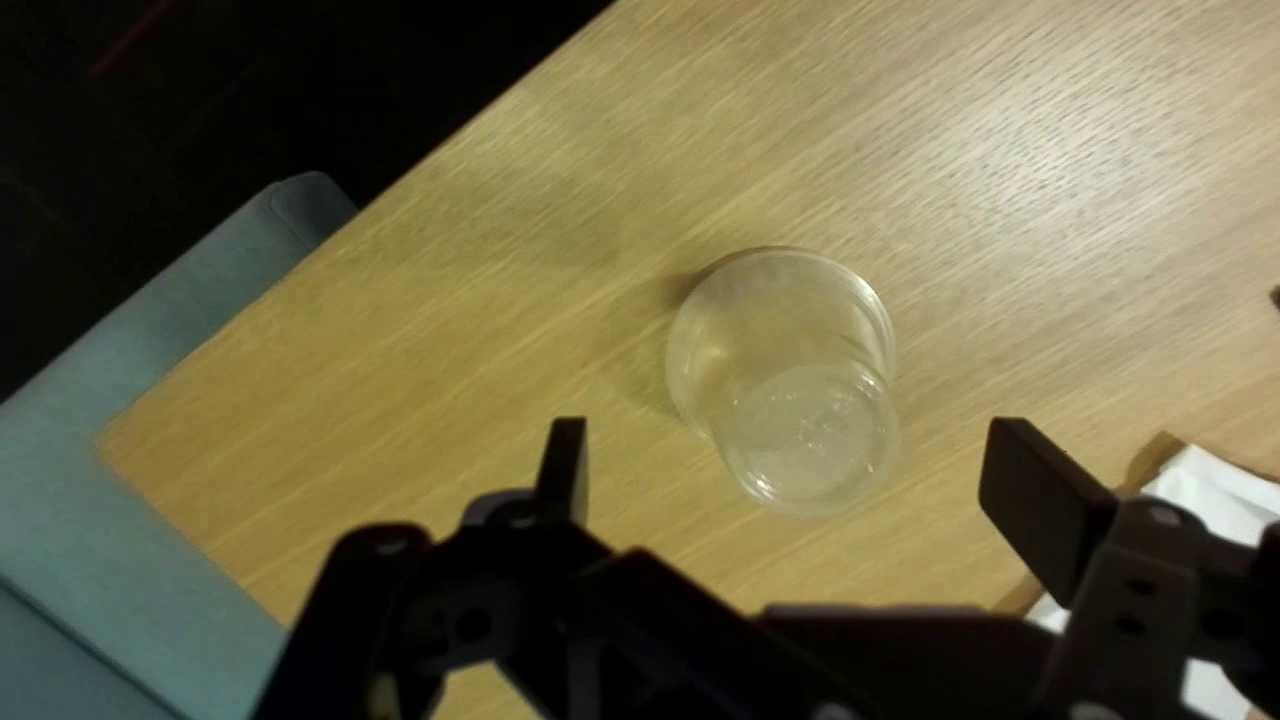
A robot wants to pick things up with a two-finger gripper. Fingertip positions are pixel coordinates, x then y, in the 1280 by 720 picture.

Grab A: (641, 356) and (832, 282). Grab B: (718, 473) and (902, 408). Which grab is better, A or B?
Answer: B

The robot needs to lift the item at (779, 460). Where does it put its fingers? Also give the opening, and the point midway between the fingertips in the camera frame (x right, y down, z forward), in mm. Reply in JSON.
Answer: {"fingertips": [[698, 454], [899, 381]], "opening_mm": 77, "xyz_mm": [55, 20, 266]}

